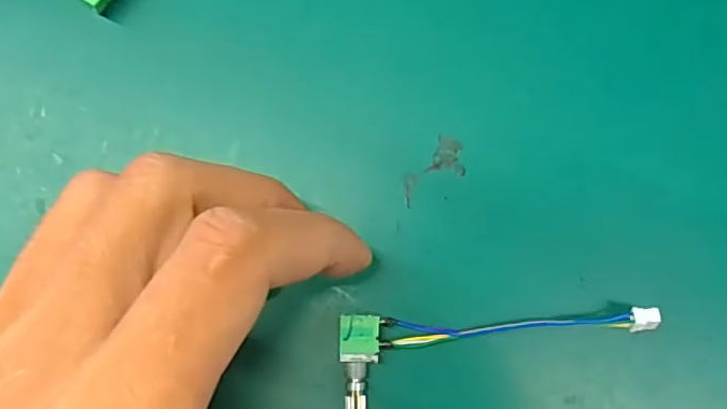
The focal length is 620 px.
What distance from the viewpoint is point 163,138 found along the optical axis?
197mm

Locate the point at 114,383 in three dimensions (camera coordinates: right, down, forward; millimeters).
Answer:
(-45, 33, 116)

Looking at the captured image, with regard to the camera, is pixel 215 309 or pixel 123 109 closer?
pixel 215 309

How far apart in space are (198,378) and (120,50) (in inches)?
4.86

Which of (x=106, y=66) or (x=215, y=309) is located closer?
(x=215, y=309)

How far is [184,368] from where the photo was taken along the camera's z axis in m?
0.119

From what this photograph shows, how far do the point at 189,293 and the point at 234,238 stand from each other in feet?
0.046

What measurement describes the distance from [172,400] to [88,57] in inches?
5.05

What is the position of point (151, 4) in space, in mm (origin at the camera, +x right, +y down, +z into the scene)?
(-66, -62, 205)

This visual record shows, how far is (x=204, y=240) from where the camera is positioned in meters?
0.129

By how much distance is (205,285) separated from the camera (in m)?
0.125

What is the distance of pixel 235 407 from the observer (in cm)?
18.2

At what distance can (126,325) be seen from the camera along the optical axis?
0.404ft

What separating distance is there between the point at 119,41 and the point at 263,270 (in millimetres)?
110

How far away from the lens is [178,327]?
0.394ft

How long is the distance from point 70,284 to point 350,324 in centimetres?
7.3

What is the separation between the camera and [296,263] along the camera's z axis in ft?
0.467

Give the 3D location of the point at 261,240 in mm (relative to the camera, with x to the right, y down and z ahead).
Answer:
(-21, 8, 133)

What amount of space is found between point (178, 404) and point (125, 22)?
0.134m

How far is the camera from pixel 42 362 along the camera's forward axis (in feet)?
0.407

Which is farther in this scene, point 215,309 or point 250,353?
point 250,353
